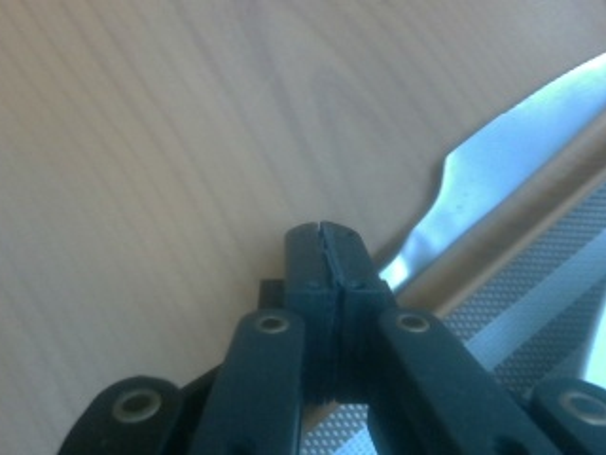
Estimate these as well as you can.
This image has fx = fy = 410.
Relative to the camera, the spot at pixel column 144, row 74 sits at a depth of 11.6 cm.
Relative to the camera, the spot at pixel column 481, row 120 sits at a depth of 13.4 cm.
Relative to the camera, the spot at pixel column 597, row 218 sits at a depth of 13.4 cm.
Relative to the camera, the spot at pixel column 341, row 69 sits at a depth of 12.7 cm.
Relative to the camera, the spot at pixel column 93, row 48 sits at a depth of 11.4 cm.
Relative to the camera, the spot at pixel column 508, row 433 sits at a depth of 4.9 cm.
